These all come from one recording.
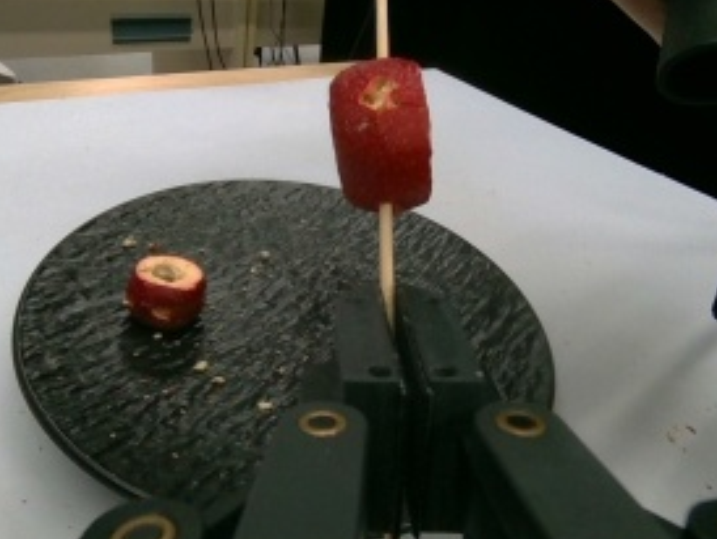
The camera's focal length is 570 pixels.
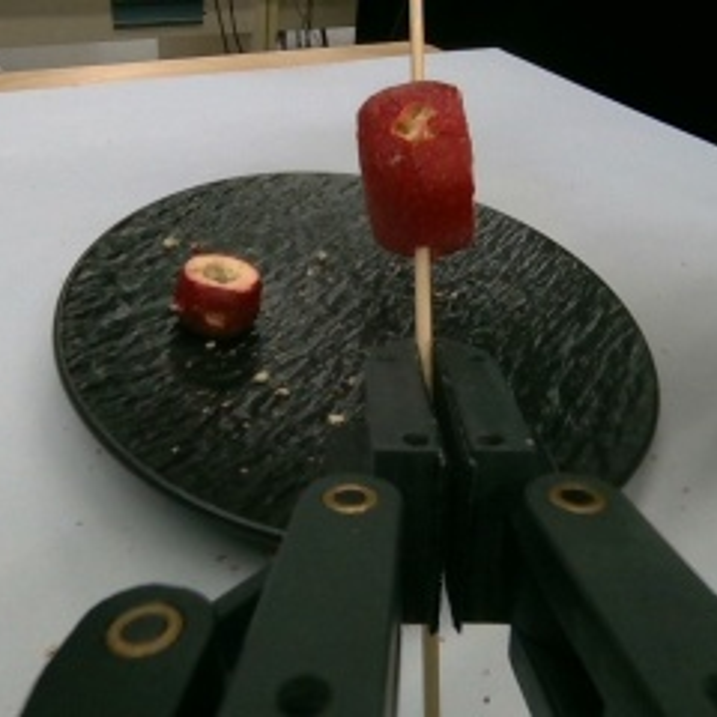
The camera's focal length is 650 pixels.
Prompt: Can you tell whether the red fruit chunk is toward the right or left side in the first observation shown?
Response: Left.

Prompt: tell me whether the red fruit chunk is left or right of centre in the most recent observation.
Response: Left.

